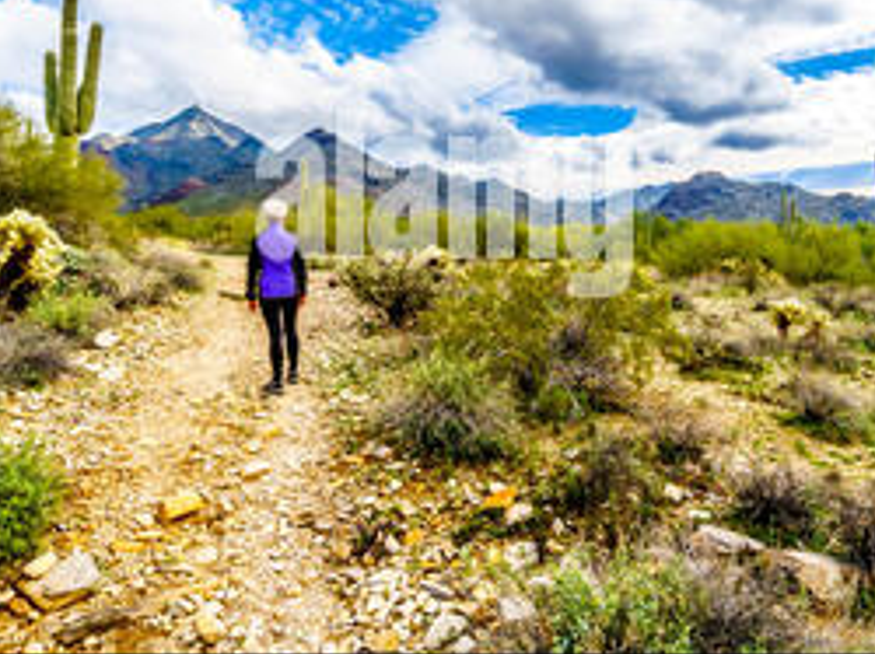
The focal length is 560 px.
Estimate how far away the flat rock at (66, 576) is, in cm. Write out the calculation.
Endpoints: (34, 595), (98, 564)
Real size ~ 33.4 cm
Apparent size = sqrt((98 - 34)**2 + (595 - 564)**2) = 71 px
Distance = focal length * real size / apparent size = 560 * 33.4 / 71 = 263.4 cm
